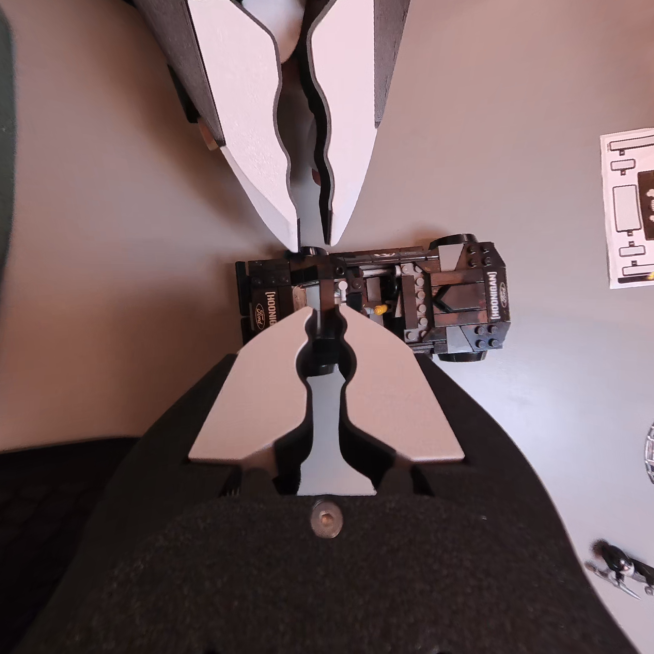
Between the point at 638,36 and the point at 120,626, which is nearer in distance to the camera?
the point at 120,626

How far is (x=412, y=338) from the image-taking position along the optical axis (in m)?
0.163

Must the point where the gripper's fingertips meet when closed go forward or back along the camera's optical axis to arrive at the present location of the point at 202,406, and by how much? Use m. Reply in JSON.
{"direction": "back", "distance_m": 0.068}

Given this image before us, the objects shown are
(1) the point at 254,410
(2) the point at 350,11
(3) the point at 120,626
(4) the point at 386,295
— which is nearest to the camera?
(3) the point at 120,626

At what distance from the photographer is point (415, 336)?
16.4 cm

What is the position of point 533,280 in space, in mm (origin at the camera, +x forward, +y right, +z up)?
(192, 144, 33)

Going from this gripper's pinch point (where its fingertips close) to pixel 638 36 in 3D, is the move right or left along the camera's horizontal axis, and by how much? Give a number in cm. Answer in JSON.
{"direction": "right", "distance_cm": 21.9}

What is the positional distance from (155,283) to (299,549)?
0.190 meters

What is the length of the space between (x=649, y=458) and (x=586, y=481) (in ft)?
0.157

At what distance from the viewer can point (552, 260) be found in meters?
0.192

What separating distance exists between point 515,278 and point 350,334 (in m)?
0.154

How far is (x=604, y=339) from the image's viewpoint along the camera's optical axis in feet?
0.635

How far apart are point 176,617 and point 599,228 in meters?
0.285

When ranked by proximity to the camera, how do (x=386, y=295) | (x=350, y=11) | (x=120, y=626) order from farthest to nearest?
(x=386, y=295)
(x=350, y=11)
(x=120, y=626)

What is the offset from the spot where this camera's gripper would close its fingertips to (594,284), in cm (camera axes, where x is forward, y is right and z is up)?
(4.9, 18.8, 2.2)

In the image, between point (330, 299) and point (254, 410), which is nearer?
point (254, 410)

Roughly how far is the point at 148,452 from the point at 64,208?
209mm

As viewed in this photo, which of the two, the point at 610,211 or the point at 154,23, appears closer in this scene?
the point at 154,23

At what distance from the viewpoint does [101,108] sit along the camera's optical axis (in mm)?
184

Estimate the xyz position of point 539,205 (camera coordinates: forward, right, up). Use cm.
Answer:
(19.2, 14.9, 8.5)

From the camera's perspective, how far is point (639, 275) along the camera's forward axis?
0.625 ft

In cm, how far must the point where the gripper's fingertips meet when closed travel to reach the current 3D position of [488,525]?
10.8

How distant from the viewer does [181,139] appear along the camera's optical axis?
0.608ft

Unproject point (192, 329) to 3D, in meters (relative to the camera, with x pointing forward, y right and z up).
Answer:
(0.186, -0.091, -0.002)

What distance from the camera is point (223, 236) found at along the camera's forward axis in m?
0.187

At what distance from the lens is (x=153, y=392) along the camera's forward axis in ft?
0.608

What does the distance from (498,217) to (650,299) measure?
0.123 metres
